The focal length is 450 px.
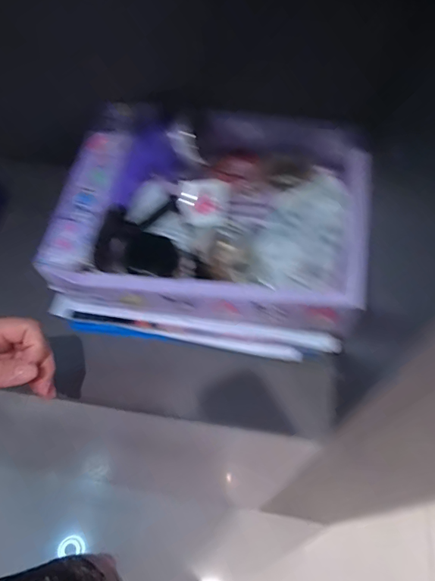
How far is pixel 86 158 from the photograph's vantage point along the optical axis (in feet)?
1.575

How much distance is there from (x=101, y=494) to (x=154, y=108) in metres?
1.160

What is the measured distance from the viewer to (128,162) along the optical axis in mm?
481

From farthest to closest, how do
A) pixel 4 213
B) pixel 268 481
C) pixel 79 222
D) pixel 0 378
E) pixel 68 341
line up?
pixel 268 481 > pixel 4 213 > pixel 68 341 > pixel 79 222 > pixel 0 378

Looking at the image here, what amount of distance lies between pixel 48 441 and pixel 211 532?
53.1cm

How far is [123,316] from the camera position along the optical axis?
499mm

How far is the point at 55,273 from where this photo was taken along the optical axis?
1.406 feet

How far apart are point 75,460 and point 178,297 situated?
1092 mm

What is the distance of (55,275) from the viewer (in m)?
0.429

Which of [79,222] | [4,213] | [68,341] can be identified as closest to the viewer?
[79,222]

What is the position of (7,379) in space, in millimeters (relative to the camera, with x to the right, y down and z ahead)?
(-160, 68, 345)

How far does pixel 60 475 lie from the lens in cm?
130.8

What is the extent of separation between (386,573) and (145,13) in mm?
1386

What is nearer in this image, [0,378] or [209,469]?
[0,378]

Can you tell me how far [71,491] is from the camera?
130.9 cm

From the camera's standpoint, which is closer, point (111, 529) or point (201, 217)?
point (201, 217)

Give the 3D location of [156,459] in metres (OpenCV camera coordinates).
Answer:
(-0.181, 0.500, 1.337)

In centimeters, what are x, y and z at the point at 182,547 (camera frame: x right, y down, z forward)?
(-10.0, 72.7, 127.8)

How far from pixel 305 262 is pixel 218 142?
0.584 feet

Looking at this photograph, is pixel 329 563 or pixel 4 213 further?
pixel 329 563

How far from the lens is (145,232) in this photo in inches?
18.84

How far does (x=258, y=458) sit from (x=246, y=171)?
0.981 metres

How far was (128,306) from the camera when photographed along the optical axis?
0.492 meters
